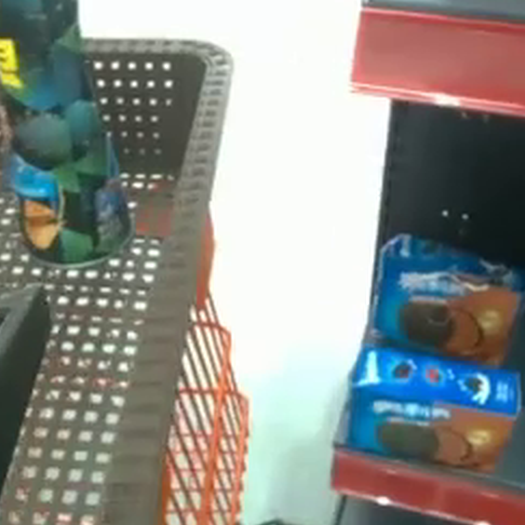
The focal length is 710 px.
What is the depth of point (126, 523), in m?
0.244
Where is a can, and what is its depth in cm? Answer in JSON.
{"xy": [72, 208], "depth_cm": 39.3}
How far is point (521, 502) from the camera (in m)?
0.598
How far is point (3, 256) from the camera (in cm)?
42.3
